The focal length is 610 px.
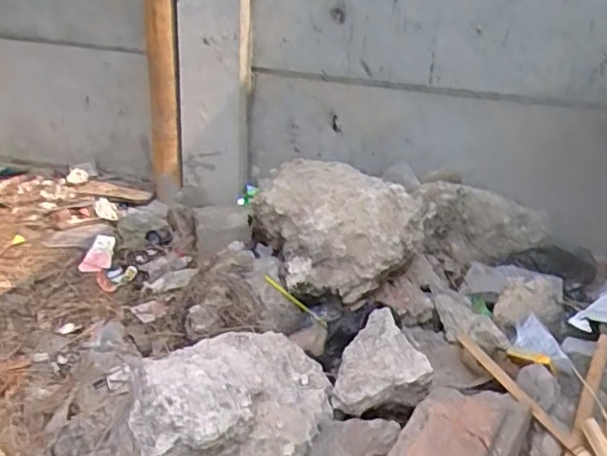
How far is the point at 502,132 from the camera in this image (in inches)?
57.85

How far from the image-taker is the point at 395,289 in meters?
1.314

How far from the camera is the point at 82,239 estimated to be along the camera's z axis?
151.1 centimetres

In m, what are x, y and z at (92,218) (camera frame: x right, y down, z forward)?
(-0.543, -0.026, 1.579)

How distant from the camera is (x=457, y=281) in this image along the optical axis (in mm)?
1443

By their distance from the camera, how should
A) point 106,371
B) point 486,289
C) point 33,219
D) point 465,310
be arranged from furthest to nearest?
point 33,219
point 486,289
point 465,310
point 106,371

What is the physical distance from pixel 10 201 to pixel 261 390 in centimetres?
104.2

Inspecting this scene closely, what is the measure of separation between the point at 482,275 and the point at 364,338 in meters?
0.465

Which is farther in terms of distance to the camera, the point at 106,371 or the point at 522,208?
the point at 522,208

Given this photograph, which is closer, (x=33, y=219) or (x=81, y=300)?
(x=81, y=300)

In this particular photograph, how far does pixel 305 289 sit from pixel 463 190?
0.521 meters

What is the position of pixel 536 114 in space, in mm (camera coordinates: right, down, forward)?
(545, -264, 1437)

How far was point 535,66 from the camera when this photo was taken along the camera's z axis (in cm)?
139.8

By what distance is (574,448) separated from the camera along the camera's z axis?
96.0 cm

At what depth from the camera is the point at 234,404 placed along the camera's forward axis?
0.864 meters

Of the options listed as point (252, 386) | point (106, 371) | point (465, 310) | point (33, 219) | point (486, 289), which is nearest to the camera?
point (252, 386)

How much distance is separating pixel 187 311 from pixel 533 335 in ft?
2.226

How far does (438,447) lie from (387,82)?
898 mm

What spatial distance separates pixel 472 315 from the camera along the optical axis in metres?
1.230

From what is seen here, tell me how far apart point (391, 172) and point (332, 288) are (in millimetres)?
490

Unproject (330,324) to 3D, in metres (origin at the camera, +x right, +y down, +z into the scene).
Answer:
(0.052, 0.186, 1.177)

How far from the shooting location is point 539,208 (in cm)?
148.4

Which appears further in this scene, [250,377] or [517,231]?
[517,231]
